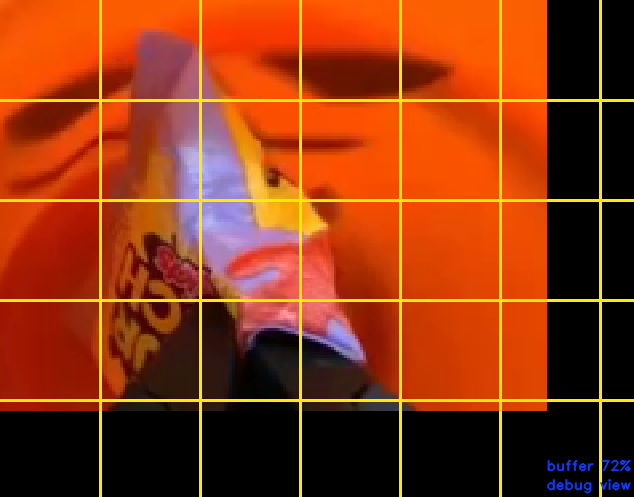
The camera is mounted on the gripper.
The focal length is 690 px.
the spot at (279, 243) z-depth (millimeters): 104
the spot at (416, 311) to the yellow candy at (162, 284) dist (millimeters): 107
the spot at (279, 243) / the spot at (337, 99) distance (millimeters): 63
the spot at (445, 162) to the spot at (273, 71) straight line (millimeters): 44
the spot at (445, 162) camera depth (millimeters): 160
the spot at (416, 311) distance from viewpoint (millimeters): 201
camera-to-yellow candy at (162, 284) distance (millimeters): 112
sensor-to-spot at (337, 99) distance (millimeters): 157
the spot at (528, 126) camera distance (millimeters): 133
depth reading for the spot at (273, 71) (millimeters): 149
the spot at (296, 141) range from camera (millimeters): 179
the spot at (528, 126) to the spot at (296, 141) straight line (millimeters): 61
